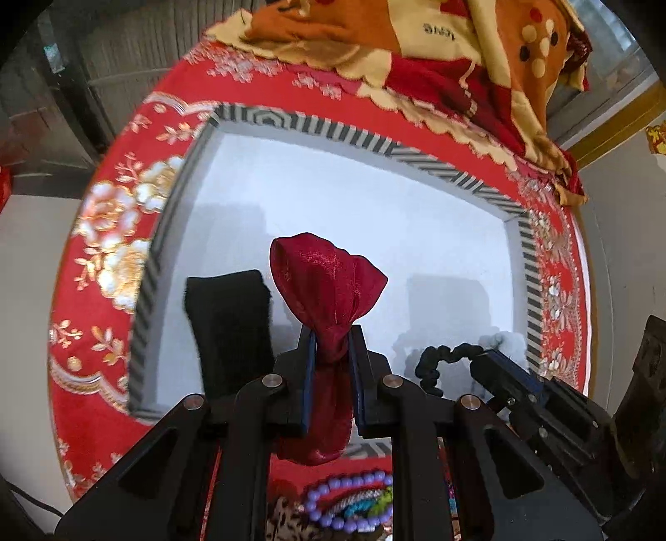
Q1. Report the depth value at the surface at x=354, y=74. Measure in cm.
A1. I'd say 24.3 centimetres.

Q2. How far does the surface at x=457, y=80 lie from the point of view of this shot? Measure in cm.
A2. 28.4 centimetres from the camera.

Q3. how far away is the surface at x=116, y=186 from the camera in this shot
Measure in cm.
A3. Around 14.7 centimetres.

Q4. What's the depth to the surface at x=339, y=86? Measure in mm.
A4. It's 241 millimetres away.

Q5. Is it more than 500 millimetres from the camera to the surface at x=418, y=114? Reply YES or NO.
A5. NO

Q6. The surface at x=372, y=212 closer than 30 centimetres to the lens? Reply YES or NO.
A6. YES

